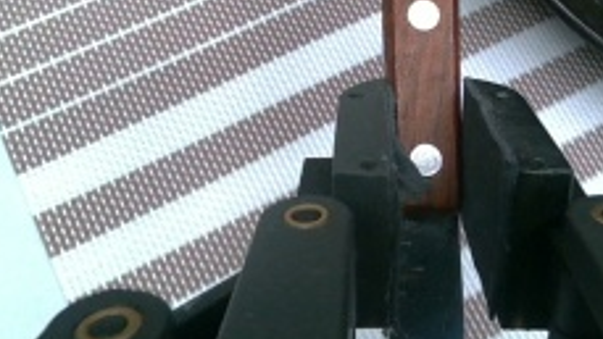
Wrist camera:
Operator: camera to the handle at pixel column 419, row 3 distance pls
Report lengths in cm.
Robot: around 9.6cm
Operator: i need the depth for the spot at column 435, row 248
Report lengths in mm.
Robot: around 93mm
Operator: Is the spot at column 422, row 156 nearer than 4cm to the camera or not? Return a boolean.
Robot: false
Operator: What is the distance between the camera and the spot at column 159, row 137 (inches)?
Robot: around 6.0in
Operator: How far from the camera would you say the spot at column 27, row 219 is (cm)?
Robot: around 15.0cm
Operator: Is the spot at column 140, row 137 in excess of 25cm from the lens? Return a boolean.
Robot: false
